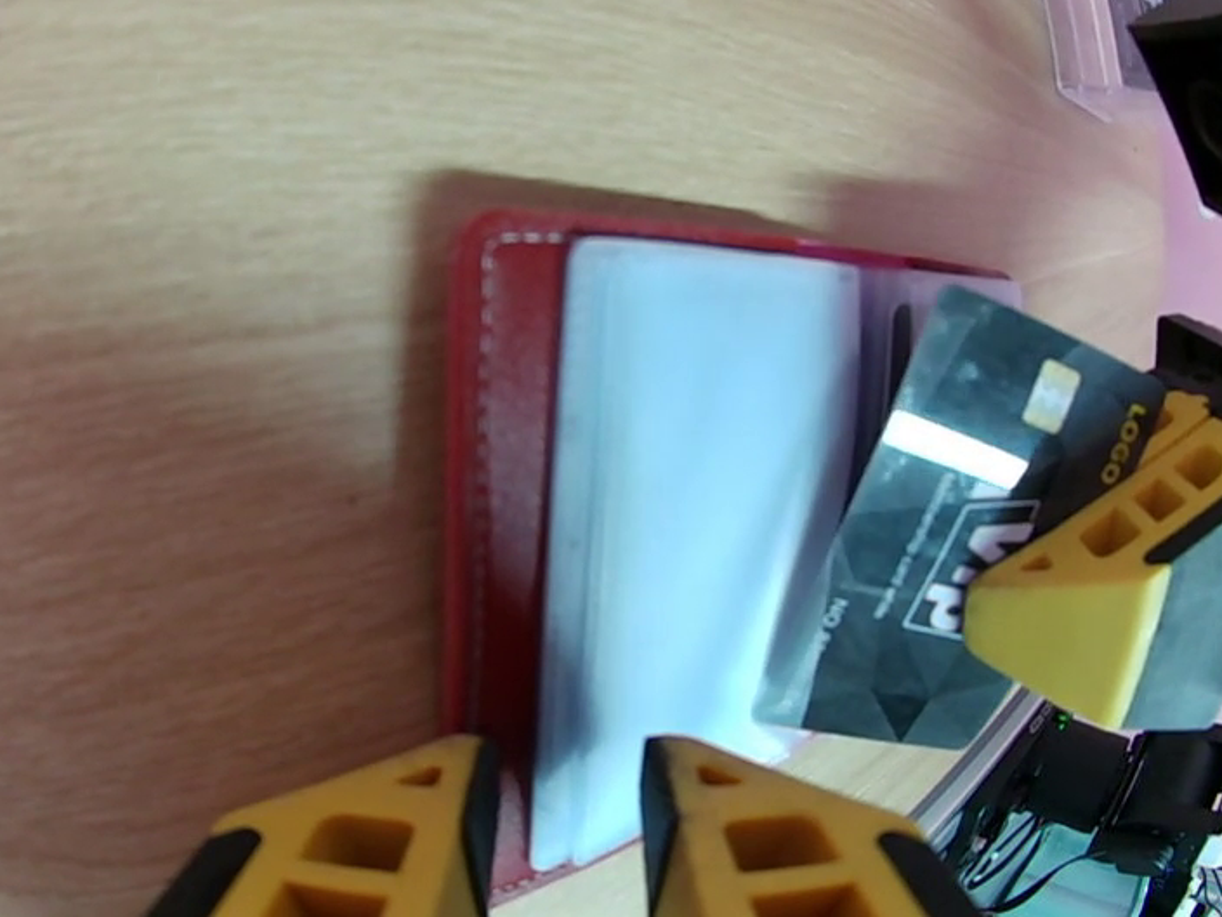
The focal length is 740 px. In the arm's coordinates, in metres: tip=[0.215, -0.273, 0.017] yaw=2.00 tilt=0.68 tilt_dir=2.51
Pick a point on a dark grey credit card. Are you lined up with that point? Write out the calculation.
Dark grey credit card: at (964, 521)
Where the gripper would land, going straight down: (554, 749)
Offset right in the picture ≈ 0.069 m
Offset up in the picture ≈ 0.025 m
Picture right, in the arm's axes = (cos(yaw), sin(yaw)) = (cos(2.00), sin(2.00)) = (-0.416, 0.909)
Picture up, in the arm's axes = (-sin(yaw), cos(yaw)) = (-0.909, -0.416)
Move = offset right × picture right + offset up × picture up = 0.069 × (-0.416, 0.909) + 0.025 × (-0.909, -0.416) = (-0.051, 0.052) m
New position = tip + move = (0.215, -0.273) + (-0.051, 0.052) = (0.164, -0.221) m
Length of the move = √((-0.051)² + 0.052²) = 0.073 m
Lined up (within 0.02 m)? 0.073 ≥ 0.02, so no
